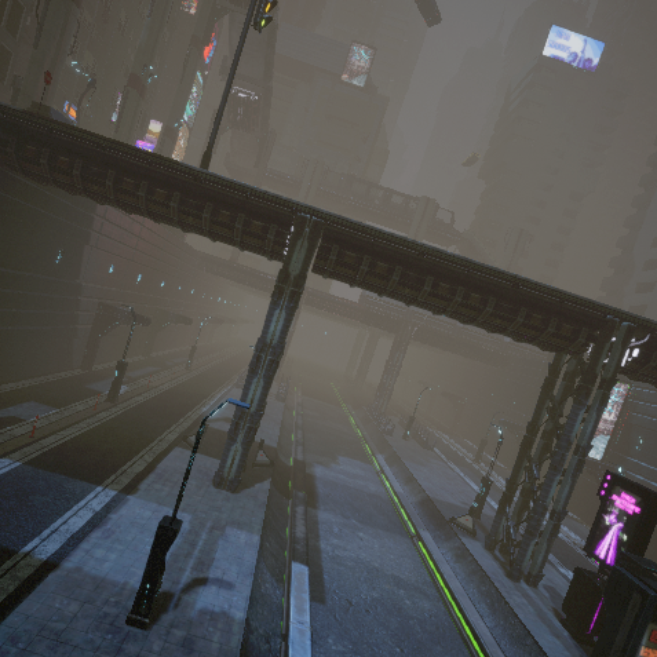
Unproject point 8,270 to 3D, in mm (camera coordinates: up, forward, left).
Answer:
(2669, 19806, 14889)

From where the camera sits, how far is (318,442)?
3577 cm

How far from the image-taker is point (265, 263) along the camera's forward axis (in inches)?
3033

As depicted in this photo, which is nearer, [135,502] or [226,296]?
[135,502]

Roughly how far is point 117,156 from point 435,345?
4370 centimetres

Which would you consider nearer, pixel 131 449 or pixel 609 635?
pixel 609 635

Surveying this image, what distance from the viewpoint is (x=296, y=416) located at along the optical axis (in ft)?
129

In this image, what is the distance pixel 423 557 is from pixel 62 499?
15778 mm

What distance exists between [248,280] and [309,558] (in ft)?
130

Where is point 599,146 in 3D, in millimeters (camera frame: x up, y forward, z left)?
(31255, 81811, -46787)

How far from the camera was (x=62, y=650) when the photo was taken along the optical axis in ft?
27.0

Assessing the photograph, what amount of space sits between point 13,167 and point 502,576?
27027mm

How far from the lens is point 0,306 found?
1990 centimetres

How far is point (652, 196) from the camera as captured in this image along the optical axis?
63.3m

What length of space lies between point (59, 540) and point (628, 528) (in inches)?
728

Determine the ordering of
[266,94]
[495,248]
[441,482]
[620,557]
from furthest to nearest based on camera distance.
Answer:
[495,248] > [266,94] > [441,482] > [620,557]

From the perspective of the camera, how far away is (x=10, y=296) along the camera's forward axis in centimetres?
2031

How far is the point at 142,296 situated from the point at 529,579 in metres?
33.6

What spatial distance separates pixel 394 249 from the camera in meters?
17.9

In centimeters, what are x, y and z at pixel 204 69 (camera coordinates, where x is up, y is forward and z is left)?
(3623, 6339, 1762)

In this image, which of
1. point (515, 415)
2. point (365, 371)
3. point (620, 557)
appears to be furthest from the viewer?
point (365, 371)

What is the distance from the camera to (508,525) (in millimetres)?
20717

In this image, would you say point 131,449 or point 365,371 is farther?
point 365,371
